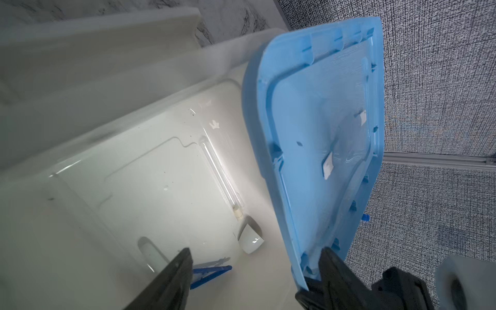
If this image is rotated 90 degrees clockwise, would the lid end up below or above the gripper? below
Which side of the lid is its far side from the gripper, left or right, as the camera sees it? right
